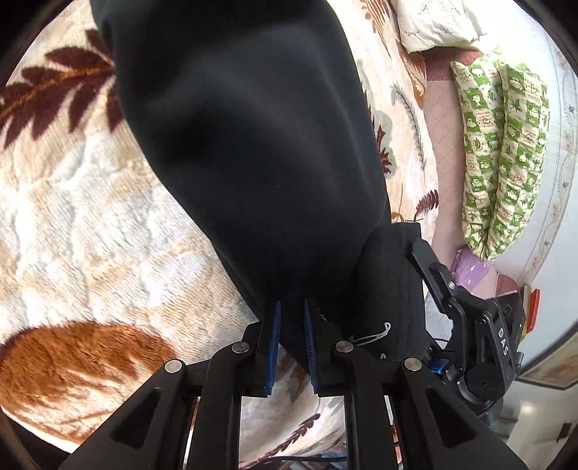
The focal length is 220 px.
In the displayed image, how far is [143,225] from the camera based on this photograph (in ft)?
0.236

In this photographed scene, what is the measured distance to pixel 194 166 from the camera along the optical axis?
79 millimetres

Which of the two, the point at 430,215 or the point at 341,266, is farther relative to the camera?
the point at 430,215

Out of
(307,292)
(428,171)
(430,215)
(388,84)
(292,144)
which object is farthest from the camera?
(430,215)

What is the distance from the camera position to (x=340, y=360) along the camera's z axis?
0.069 m

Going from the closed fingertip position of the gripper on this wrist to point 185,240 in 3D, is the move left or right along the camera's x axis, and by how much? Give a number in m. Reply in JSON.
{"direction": "left", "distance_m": 0.046}

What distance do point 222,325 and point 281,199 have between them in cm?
7.5

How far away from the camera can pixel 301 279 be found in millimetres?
130

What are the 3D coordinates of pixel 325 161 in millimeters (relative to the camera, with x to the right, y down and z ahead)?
(17, -45, 110)

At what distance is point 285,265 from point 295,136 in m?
0.067

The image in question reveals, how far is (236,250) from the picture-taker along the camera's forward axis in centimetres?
10.6

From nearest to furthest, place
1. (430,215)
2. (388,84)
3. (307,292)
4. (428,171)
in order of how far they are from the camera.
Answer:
(307,292) < (388,84) < (428,171) < (430,215)

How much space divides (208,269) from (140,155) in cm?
6.1

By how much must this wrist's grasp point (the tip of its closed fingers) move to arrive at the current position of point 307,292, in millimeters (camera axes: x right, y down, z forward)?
(10, -7, 3)

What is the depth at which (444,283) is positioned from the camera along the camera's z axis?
0.135 m

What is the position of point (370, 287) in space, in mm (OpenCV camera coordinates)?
(53, 28, 142)

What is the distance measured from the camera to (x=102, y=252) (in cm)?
6.1

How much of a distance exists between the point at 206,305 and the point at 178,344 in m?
0.026

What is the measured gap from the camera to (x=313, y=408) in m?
0.255

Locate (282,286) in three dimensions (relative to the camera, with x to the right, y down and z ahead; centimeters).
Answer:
(-0.5, 2.2, 12.4)

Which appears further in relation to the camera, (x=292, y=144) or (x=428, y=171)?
(x=428, y=171)

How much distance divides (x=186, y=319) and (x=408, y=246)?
0.512 ft

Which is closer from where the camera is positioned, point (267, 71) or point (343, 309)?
point (267, 71)

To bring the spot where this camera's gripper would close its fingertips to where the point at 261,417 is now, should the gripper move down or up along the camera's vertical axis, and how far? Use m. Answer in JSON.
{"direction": "down", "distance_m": 0.127}

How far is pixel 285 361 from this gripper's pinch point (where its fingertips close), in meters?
0.075

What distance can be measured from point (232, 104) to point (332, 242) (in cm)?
9.4

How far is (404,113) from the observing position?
0.845 feet
